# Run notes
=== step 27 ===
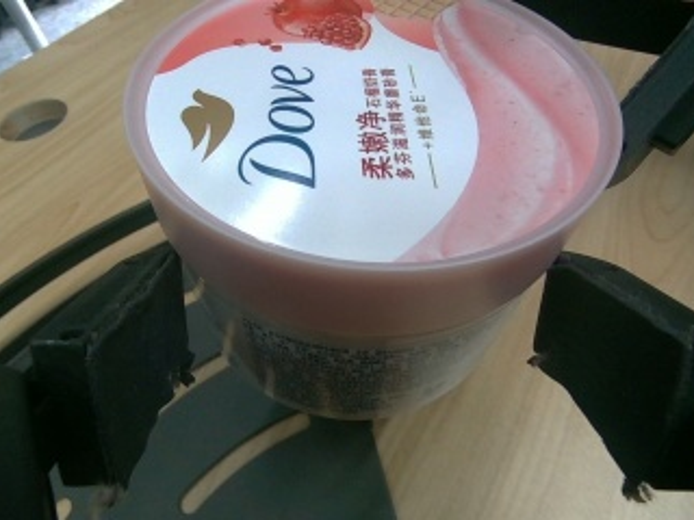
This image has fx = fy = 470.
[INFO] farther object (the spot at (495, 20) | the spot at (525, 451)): The spot at (525, 451).
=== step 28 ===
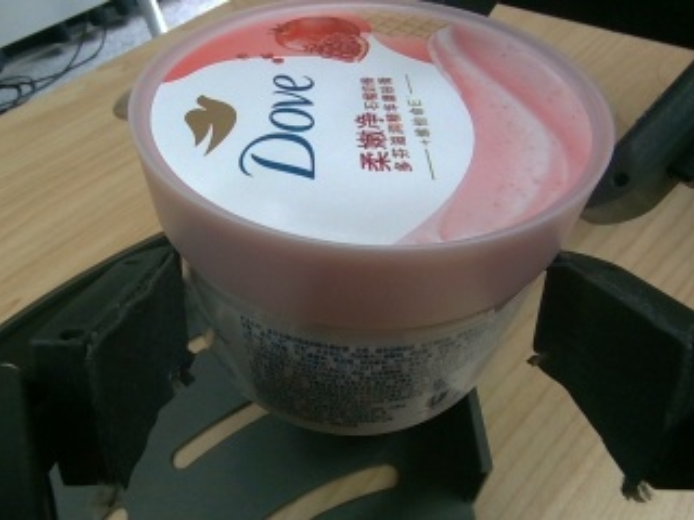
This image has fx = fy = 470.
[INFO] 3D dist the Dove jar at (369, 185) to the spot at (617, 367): 2 inches.
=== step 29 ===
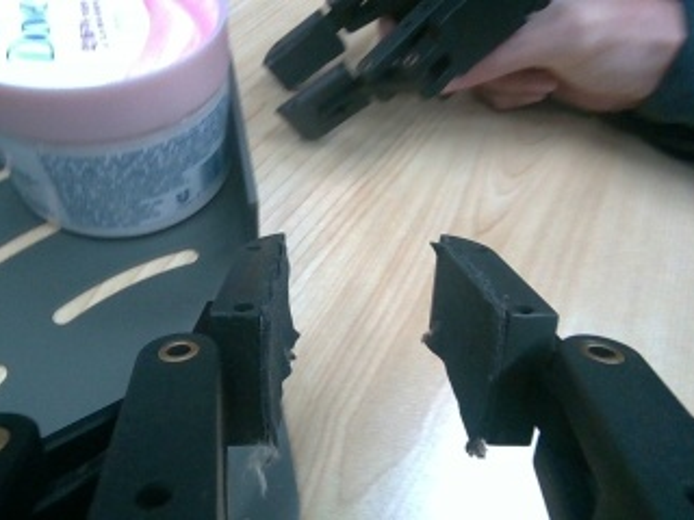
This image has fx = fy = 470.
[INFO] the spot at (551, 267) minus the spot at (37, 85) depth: 3 inches.
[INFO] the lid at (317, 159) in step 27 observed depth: 3 inches.
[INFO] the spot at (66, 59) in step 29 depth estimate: 5 inches.
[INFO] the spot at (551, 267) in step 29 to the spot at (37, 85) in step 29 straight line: 8 inches.
